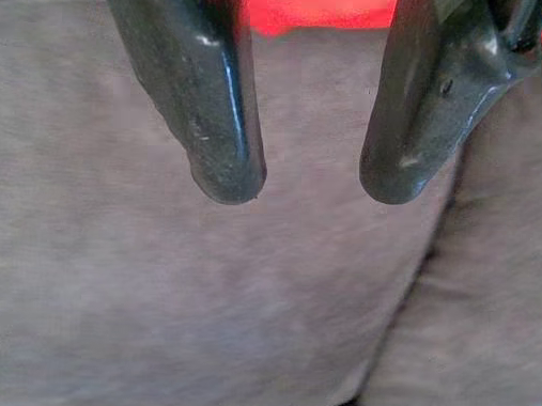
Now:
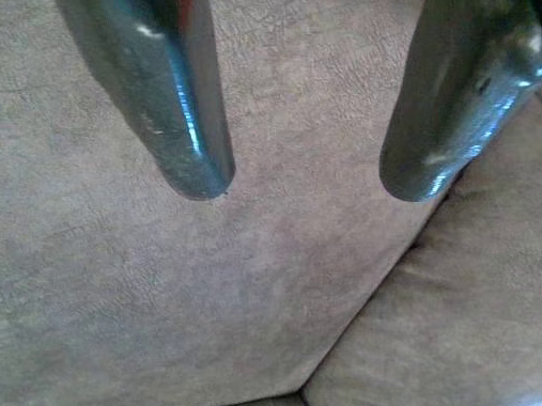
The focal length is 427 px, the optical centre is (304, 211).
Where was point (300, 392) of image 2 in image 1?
[355, 401]
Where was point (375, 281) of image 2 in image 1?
[398, 295]
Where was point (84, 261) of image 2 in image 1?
[114, 339]
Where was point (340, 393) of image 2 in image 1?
[390, 401]
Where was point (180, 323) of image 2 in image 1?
[215, 370]
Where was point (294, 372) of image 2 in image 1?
[342, 386]
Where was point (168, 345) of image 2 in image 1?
[211, 389]
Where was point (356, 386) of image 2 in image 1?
[403, 393]
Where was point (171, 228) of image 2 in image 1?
[181, 297]
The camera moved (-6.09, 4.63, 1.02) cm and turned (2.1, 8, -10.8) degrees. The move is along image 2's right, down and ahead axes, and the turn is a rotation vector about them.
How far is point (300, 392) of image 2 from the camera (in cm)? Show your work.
In image 1: (355, 401)
Lens distortion: small
Corrected for the turn = (355, 401) rotated by (-2.1, -8, 10.8) degrees = (257, 420)
Disparity in x = 257 - 300 = -43 px
Pixels from centre = 257 - 304 = -47 px
Depth = (focal length * move right - pixels from centre * move ahead) / disparity = (427 * (-6.09) - (-47) * 1.02) / (-43) = (-2600.43 - (-47.94)) / (-43) = -2552.49 / (-43) = 59.4 cm
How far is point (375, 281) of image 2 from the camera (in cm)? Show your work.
In image 1: (398, 295)
Lens distortion: small
Corrected for the turn = (398, 295) rotated by (-2.1, -8, 10.8) degrees = (319, 320)
Disparity in x = 319 - 375 = -56 px
Pixels from centre = 319 - 304 = 15 px
Depth = (focal length * move right - pixels from centre * move ahead) / disparity = (427 * (-6.09) - 15 * 1.02) / (-56) = (-2600.43 - 15.3) / (-56) = -2615.73 / (-56) = 46.7 cm
